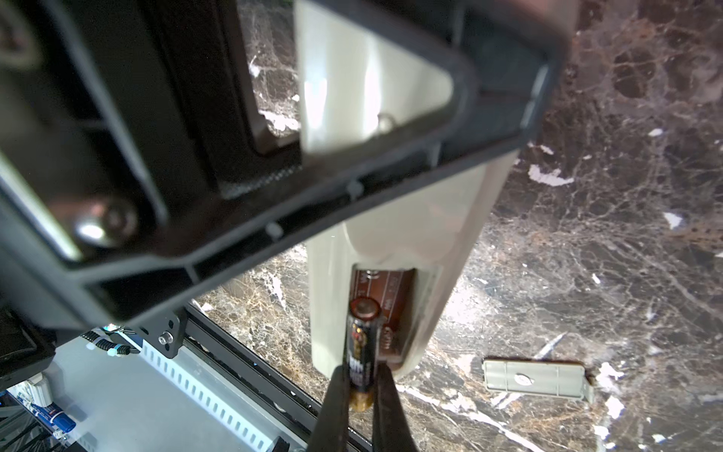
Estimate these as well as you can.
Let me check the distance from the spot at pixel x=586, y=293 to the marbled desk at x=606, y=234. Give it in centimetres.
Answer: 3.3 cm.
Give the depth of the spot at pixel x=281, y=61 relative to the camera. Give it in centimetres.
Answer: 16.1 cm.
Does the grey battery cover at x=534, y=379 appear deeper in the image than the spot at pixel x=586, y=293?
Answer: Yes.
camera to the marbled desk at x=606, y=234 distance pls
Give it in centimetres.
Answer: 13.3 cm.
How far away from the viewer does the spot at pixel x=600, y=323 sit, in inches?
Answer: 5.8 in.
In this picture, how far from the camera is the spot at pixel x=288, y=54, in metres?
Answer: 0.159 m.
